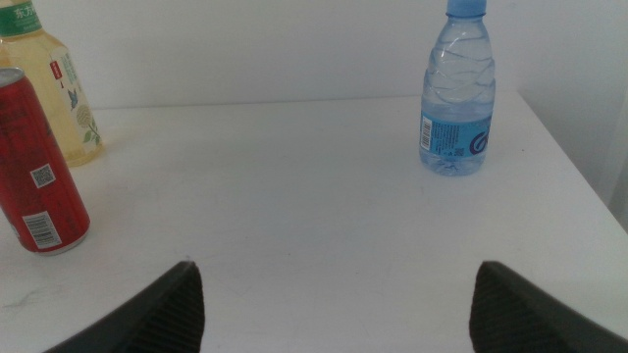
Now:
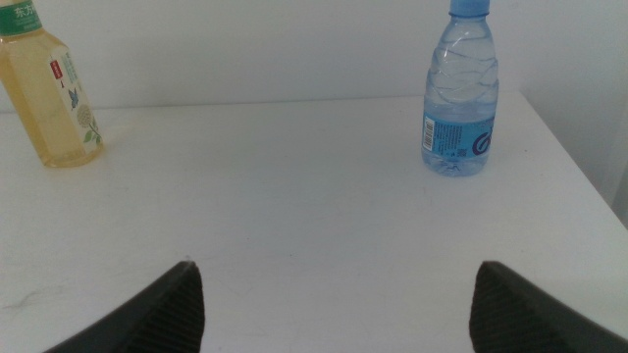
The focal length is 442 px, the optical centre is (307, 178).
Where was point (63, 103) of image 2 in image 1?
[62, 103]
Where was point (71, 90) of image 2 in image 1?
[70, 91]
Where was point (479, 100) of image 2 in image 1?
[476, 100]
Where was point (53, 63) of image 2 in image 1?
[53, 63]
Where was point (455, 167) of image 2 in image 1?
[453, 166]
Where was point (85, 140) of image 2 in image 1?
[85, 140]
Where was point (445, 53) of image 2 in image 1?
[443, 53]
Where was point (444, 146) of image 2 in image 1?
[442, 146]
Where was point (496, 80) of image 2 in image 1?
[492, 80]
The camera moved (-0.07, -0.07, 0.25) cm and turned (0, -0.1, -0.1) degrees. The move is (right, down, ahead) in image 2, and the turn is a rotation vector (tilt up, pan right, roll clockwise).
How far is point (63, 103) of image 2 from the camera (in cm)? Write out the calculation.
Match in image 1: (62, 103)
Lens distortion: small
Without the rotation = (62, 103) rotated by (0, 0.1, 0.1) degrees = (63, 103)
Shift in x = 63 - 63 = 0 px, too small to triangulate
Depth ≈ 47.6 cm
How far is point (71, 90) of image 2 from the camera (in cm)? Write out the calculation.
Match in image 1: (70, 91)
Lens distortion: small
Without the rotation = (70, 91) rotated by (0, 0.1, 0.1) degrees = (71, 91)
Shift in y = 91 - 90 = 1 px, too small to triangulate
Depth ≈ 48.1 cm
